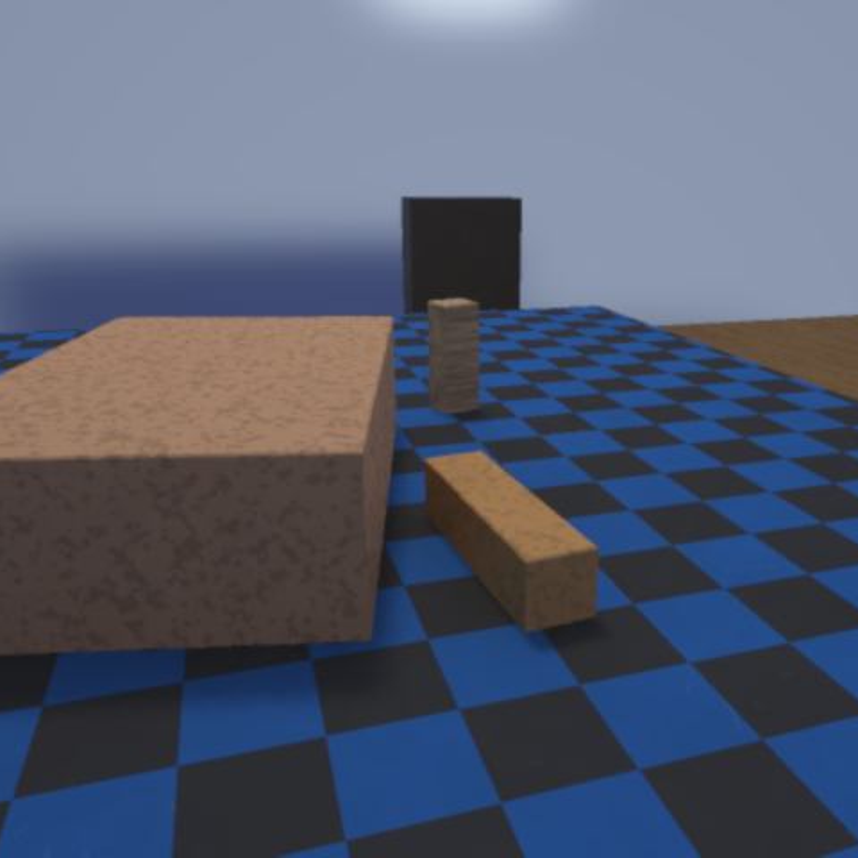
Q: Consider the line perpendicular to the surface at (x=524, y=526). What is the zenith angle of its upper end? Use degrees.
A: About 0°
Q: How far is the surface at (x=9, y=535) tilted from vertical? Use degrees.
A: About 0°
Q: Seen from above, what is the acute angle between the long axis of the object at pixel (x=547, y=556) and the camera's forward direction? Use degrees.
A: About 18°
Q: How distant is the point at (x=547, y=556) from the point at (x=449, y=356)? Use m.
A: About 0.257 meters
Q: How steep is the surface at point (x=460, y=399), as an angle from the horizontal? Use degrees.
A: About 90°
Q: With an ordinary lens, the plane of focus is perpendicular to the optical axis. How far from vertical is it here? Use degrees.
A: About 18°
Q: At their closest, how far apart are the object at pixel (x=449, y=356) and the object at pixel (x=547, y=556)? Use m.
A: About 0.148 meters
